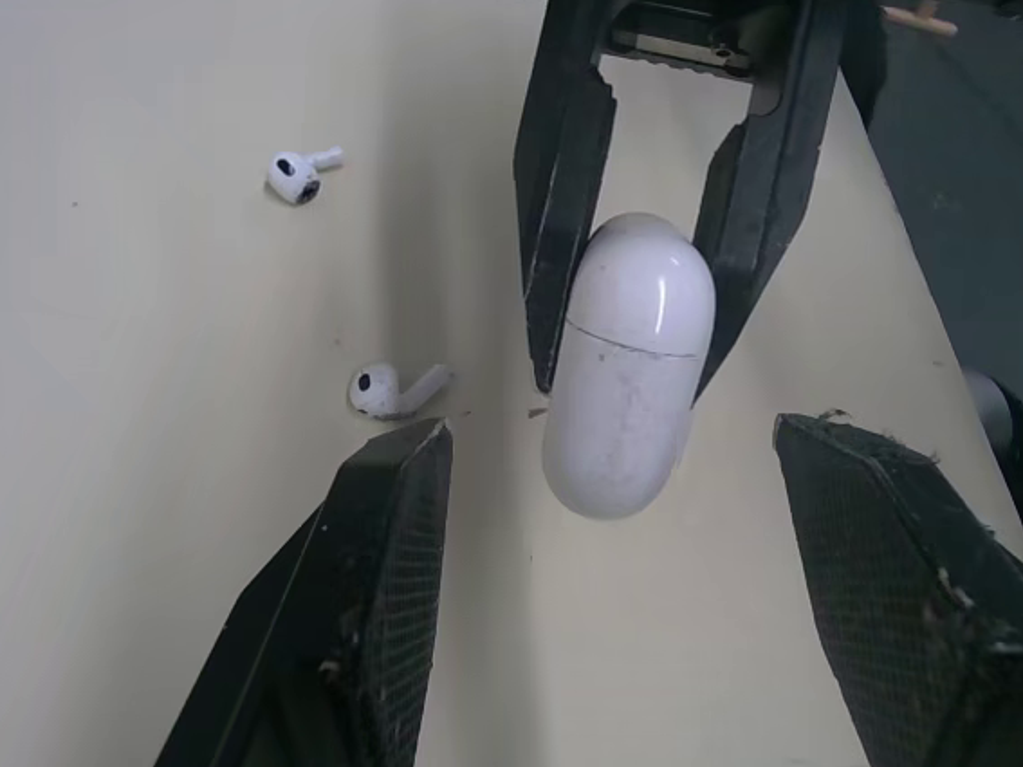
I'm curious how wide the case is. Use inches. Reply in plain English. -> Close to 0.7 inches.
What is the longest measurement of the case, in inches? Reply in plain English. -> It measures roughly 1.7 inches.
Depth reading at the case, in inches? Reply in plain English. -> 3.5 inches.
